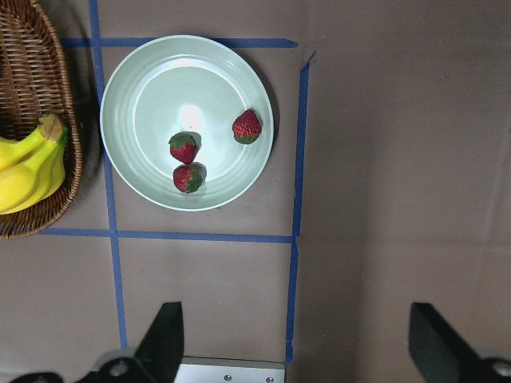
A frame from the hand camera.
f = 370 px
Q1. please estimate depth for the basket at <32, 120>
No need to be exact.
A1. 18 in

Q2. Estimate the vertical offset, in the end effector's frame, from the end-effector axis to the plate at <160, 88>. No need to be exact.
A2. up 6 in

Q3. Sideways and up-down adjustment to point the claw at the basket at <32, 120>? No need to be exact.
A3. left 11 in, then up 4 in

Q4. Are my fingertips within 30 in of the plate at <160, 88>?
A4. yes

